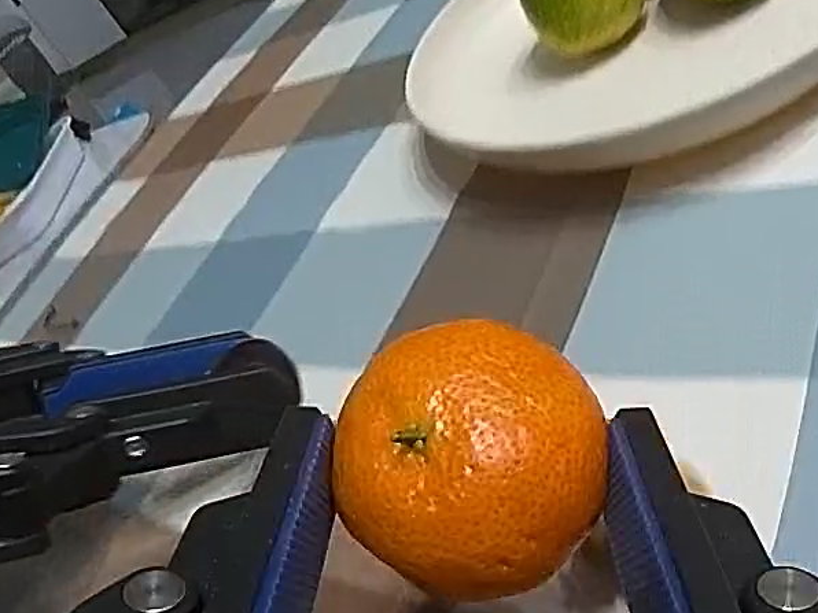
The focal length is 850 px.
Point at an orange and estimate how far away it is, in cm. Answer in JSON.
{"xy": [468, 431], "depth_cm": 10.7}
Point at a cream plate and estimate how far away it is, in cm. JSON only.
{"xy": [476, 85], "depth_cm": 33.0}
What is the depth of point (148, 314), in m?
0.35
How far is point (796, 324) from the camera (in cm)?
18.3
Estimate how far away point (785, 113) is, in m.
0.24
